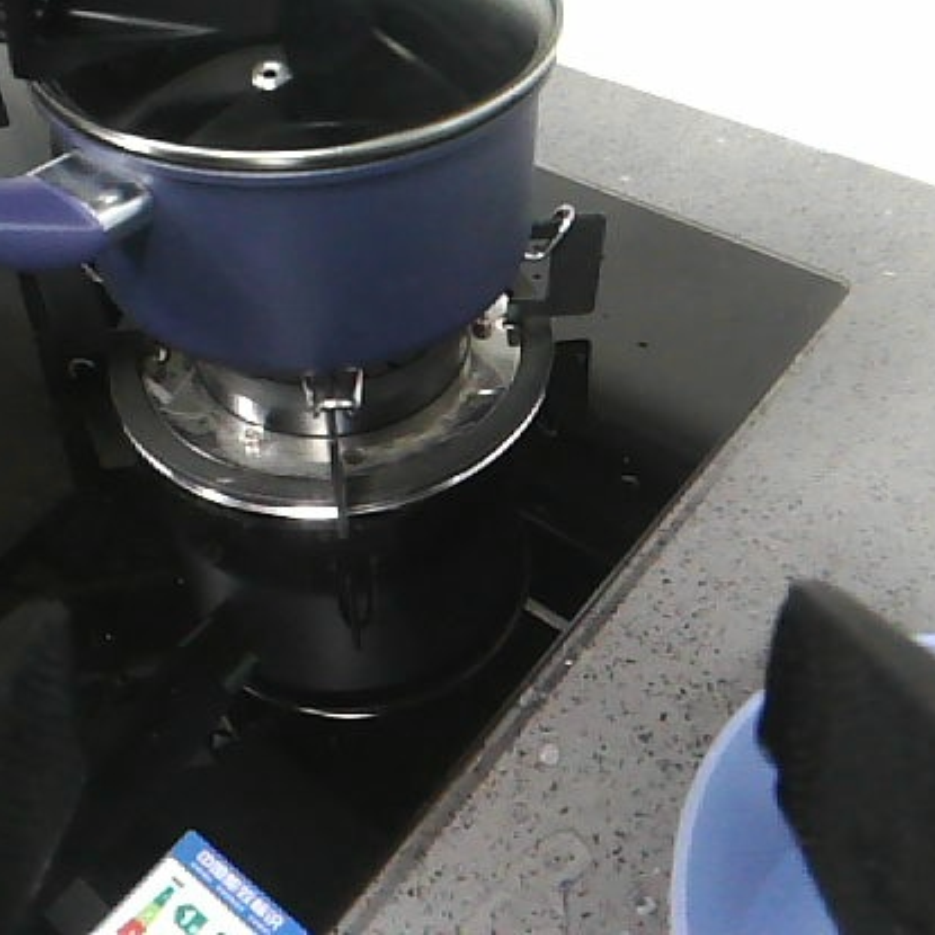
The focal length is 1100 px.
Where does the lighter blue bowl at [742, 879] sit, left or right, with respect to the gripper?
Right

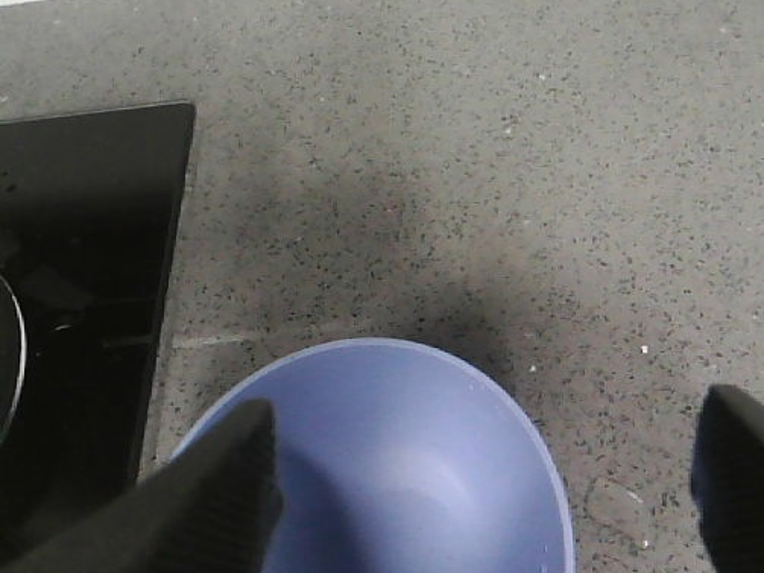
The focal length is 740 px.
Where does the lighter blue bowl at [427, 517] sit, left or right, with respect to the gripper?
Left

